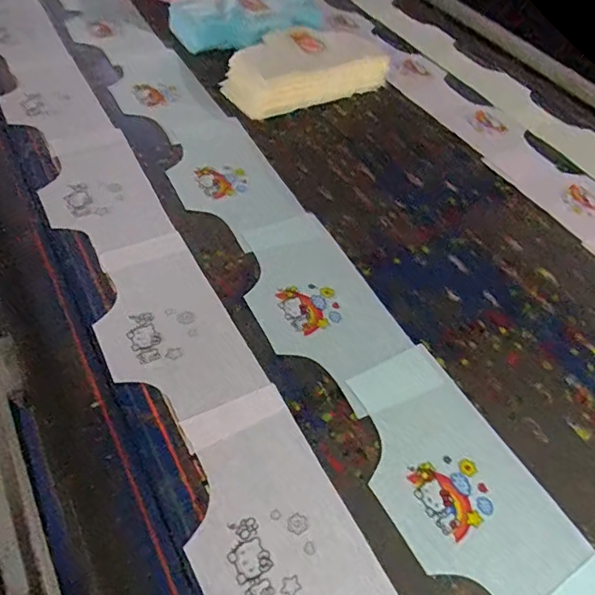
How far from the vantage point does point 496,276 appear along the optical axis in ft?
2.467

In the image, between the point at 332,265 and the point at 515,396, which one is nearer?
the point at 515,396

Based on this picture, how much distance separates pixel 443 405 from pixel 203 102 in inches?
26.61

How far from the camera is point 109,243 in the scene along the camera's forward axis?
0.689 metres

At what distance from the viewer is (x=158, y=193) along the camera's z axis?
76.4cm

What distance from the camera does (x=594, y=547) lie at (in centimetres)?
51.9

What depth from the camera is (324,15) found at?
117.0 centimetres

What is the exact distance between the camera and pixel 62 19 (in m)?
1.048

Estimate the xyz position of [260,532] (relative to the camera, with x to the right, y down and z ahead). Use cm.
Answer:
(-3.5, 22.4, 49.3)

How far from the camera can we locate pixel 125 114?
0.892 m

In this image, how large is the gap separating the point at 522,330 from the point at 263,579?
451 mm

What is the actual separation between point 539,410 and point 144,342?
475 mm

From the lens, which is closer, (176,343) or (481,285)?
(176,343)

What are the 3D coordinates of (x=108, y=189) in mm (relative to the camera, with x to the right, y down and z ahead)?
(-280, -159, 766)

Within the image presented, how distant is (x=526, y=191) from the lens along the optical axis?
90.0 centimetres

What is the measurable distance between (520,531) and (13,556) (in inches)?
18.86

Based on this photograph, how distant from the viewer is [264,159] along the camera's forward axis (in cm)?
84.7

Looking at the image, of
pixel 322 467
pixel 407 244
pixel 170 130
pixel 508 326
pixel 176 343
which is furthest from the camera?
pixel 170 130

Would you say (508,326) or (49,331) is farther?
(508,326)

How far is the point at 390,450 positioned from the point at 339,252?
290mm

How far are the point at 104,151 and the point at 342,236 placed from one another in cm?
40.3

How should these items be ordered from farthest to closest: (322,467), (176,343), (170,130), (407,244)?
(170,130) > (407,244) > (176,343) > (322,467)

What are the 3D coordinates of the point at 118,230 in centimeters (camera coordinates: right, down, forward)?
(-24.4, -9.1, 70.6)
